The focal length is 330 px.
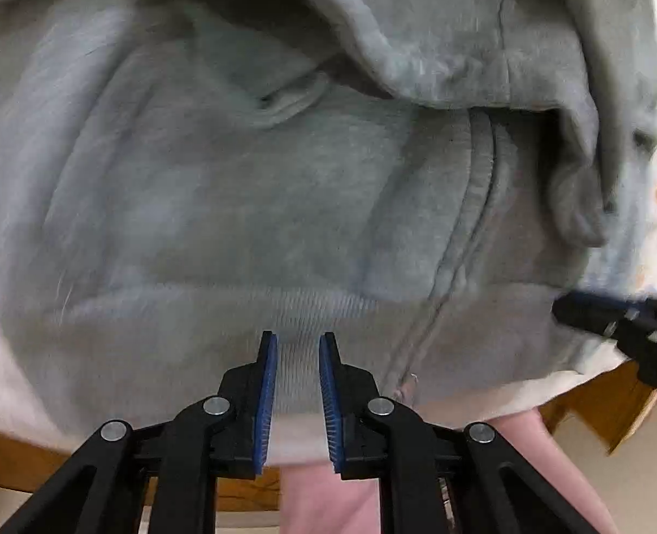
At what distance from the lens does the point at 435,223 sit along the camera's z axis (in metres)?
0.119

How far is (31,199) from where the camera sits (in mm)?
78

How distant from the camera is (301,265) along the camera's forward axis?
11.6 centimetres

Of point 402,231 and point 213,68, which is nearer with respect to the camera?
point 213,68

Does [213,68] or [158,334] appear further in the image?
[158,334]

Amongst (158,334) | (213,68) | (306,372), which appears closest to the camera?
(213,68)

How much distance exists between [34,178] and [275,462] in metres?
0.160

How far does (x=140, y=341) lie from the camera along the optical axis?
0.107 meters

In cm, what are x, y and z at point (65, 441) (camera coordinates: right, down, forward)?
(-12.4, 8.8, 10.6)

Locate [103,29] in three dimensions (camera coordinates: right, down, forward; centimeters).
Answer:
(-6.9, -7.6, 6.6)

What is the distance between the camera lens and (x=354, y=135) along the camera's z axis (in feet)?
0.340

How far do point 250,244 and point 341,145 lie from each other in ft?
0.148

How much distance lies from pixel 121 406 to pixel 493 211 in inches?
6.78

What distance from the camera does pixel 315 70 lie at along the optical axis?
0.091 m

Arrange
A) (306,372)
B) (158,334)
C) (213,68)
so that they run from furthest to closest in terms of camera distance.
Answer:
(306,372) > (158,334) > (213,68)

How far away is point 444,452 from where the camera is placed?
66 mm

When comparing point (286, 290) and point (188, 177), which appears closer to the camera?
point (188, 177)

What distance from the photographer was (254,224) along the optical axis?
107mm

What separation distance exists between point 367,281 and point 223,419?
0.241 feet

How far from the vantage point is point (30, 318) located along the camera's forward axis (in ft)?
0.299

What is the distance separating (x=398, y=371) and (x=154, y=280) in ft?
0.352

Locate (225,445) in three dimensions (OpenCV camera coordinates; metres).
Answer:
(-0.022, 0.039, 0.063)
